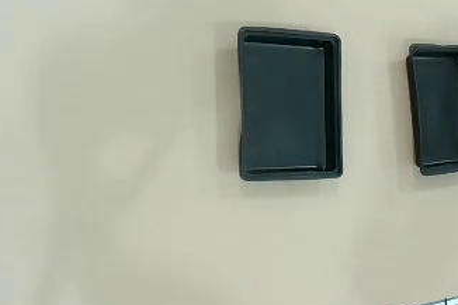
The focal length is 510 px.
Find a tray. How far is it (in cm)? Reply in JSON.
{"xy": [291, 141], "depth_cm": 66.1}
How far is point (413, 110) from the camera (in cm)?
72.0
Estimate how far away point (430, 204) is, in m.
0.747
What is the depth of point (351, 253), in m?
0.699
